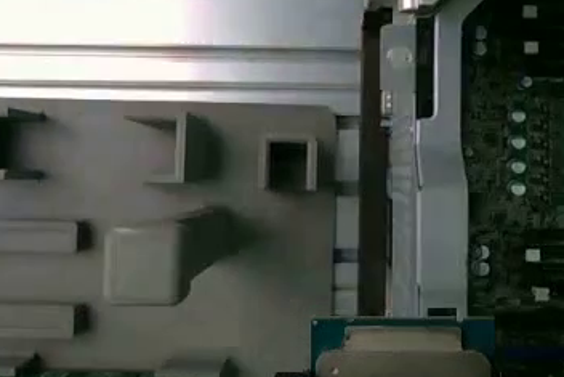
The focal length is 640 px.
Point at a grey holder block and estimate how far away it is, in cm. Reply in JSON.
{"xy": [154, 257], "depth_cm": 23.2}
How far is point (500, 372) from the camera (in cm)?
15.2
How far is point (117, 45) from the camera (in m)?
0.380
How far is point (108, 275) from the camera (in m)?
0.232
